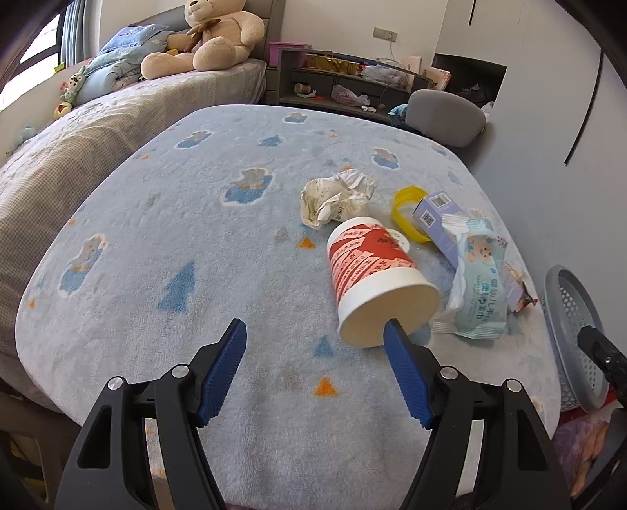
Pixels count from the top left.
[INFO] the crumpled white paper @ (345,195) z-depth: 235 mm.
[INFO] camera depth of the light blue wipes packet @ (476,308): 165 mm.
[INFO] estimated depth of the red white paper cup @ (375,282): 133 mm.
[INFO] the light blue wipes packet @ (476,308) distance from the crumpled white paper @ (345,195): 163 mm.
